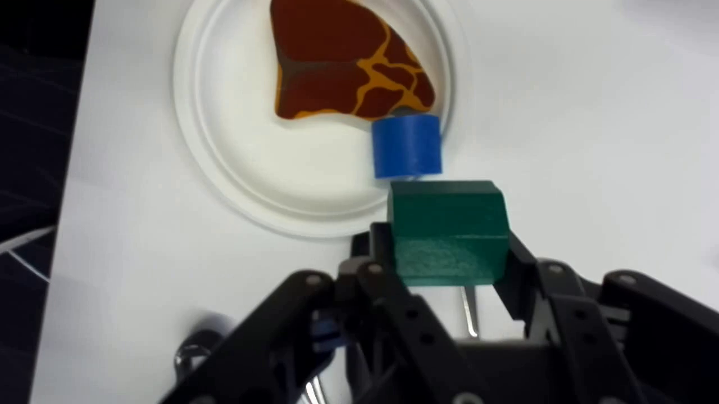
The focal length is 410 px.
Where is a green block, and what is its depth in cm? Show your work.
Position in the image: (445, 214)
Edge pixels: (393, 233), (509, 233)
Size in pixels = 509 - 393 = 116 px
Real size ~ 4.0 cm
Distance from the camera = focal length * real size / size in pixels = 410 * 4.0 / 116 = 14.1 cm
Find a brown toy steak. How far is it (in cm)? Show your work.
Position in the image: (350, 69)
Edge pixels: (278, 60), (417, 60)
Size in pixels = 417 - 278 = 139 px
Real size ~ 7.1 cm
Distance from the camera = focal length * real size / size in pixels = 410 * 7.1 / 139 = 20.9 cm
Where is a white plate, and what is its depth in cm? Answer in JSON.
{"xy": [288, 167], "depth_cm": 22.8}
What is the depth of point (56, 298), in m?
0.25
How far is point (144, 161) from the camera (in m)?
0.23
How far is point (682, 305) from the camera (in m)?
0.11
